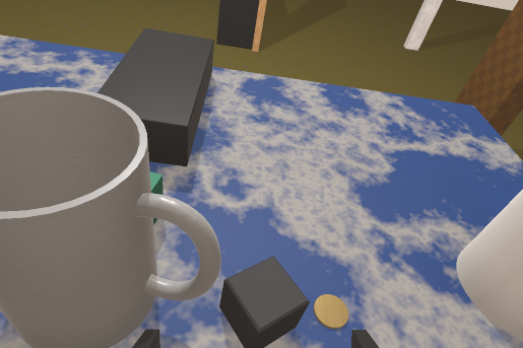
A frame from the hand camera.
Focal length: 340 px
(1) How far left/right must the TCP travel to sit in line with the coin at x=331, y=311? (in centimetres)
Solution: About 4.8 centimetres right.
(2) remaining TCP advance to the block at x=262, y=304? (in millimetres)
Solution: I'd say 37 millimetres.
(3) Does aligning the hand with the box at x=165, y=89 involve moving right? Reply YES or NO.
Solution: NO
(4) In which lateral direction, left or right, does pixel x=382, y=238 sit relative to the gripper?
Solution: Right, no doubt.
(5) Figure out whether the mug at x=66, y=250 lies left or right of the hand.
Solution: From what I can see, left.
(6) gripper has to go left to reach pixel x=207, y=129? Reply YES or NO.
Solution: YES
